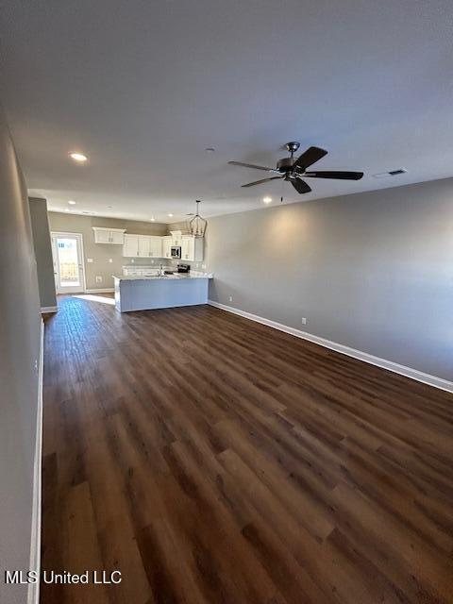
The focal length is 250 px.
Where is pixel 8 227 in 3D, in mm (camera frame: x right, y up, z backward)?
(-1635, 555, -1851)

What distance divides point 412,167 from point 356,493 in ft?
10.8

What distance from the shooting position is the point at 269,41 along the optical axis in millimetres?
1206

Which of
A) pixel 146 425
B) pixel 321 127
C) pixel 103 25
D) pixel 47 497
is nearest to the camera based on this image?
pixel 103 25

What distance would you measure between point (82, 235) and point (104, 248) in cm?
77

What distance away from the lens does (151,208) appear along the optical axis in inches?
245

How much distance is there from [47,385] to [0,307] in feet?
7.13

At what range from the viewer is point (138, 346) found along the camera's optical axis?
13.9ft

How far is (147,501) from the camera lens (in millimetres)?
1656

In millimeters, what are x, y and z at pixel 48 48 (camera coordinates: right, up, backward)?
(-935, 1331, -1299)

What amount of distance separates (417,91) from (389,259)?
258 cm

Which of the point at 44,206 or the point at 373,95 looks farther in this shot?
the point at 44,206

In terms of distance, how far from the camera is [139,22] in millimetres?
1125

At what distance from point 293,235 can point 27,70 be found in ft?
14.5

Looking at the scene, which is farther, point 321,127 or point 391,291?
point 391,291

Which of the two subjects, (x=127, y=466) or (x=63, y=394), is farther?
(x=63, y=394)

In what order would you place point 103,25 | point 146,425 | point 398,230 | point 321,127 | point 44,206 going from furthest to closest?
point 44,206
point 398,230
point 146,425
point 321,127
point 103,25

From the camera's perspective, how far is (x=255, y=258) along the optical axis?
6.01 m

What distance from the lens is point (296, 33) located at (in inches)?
45.7

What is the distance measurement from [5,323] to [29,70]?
4.89ft

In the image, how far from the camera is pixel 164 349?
13.6 ft

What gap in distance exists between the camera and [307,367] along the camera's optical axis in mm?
3748

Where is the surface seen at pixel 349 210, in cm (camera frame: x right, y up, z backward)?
(204, 151, -410)
